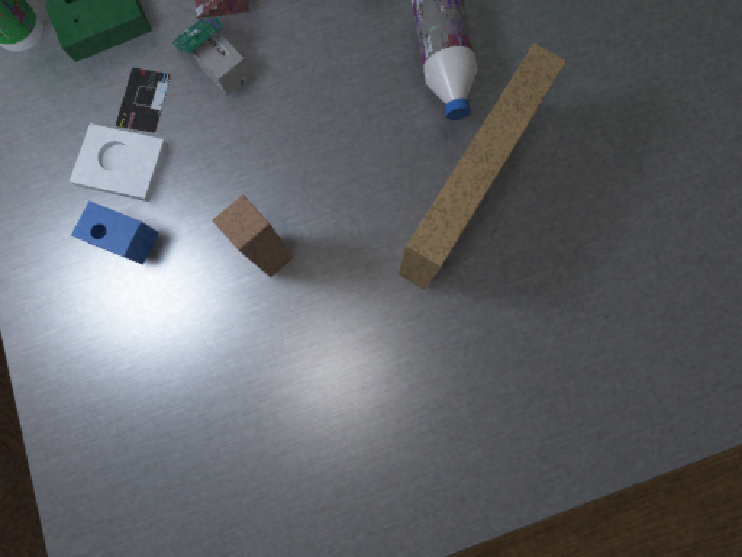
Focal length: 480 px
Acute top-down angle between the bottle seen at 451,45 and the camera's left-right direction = 82°
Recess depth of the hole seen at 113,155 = 1.0 cm
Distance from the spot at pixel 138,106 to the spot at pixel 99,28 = 10.7 cm
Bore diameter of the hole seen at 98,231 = 1.9 cm
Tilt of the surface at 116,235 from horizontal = 0°
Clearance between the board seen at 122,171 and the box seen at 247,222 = 14.8 cm
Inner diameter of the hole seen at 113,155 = 4.0 cm
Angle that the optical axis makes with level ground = 80°
